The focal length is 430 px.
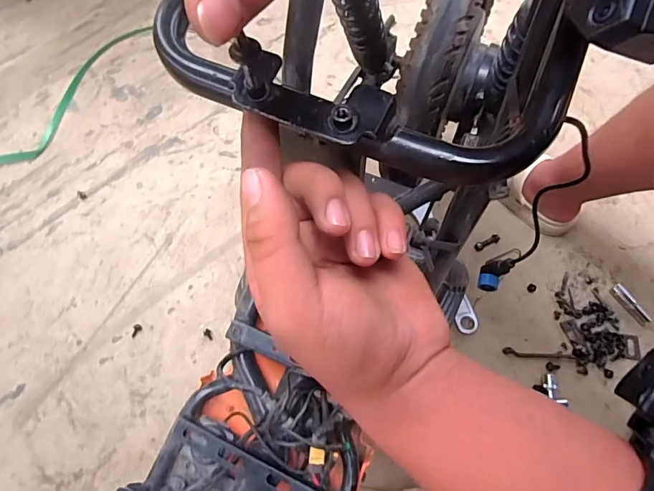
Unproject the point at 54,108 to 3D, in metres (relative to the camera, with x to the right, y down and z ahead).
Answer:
(-0.647, -0.326, 1.022)

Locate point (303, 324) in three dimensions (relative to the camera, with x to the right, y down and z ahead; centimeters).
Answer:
(-0.9, 3.1, 17.0)

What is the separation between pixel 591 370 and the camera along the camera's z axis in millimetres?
727

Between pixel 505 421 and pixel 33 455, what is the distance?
827mm

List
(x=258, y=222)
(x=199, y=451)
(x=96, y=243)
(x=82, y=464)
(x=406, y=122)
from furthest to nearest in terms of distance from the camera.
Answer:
1. (x=96, y=243)
2. (x=82, y=464)
3. (x=406, y=122)
4. (x=199, y=451)
5. (x=258, y=222)

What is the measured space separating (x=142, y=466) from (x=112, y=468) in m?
0.052

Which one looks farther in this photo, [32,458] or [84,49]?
[84,49]

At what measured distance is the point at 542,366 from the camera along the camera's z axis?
0.736 metres

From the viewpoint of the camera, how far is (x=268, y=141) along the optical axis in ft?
0.660

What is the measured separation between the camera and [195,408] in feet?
1.621

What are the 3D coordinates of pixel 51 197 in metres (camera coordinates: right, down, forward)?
(-0.585, -0.103, 0.916)

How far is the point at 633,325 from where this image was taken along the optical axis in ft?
2.460

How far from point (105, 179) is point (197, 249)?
0.922ft

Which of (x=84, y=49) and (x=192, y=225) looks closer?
(x=192, y=225)

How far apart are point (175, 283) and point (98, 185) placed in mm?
303

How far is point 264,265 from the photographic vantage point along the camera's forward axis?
16.9 centimetres

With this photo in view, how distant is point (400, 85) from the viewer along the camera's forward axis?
0.539m

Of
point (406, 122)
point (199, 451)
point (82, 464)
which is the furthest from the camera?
point (82, 464)

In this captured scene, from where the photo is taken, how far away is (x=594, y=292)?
2.551ft

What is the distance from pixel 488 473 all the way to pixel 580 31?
0.195 meters

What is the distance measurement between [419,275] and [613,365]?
687 millimetres

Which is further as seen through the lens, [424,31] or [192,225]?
[192,225]

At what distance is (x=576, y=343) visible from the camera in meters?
0.745
